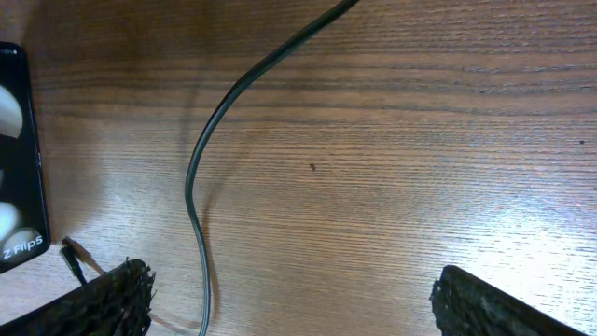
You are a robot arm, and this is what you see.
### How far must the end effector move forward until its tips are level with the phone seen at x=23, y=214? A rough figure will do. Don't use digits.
One hundred eighteen millimetres

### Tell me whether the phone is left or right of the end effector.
Left

